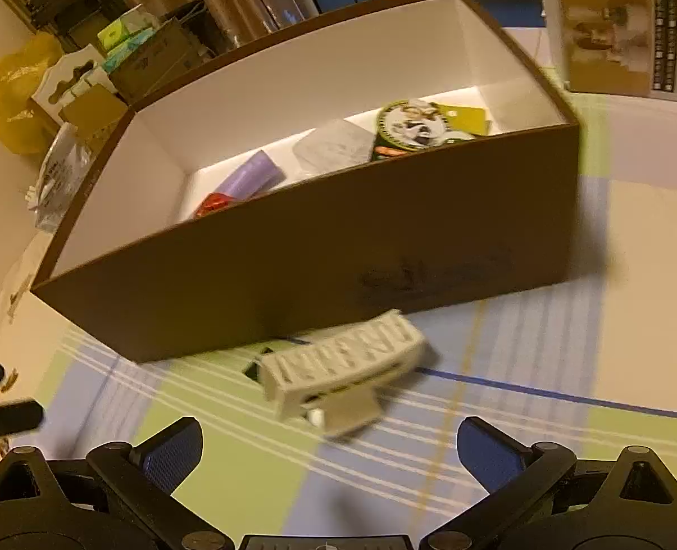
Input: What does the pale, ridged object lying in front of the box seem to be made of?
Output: It seems to be made of plastic.
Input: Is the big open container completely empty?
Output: No, it has things in it.
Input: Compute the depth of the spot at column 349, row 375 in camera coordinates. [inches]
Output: Around 8.0 inches.
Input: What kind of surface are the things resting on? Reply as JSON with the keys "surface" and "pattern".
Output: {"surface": "table with a cloth or cover", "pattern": "plaid"}
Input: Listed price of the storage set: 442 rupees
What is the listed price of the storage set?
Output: The listed price of the storage set is 442 rupees.
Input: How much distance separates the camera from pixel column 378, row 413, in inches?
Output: Around 9.0 inches.
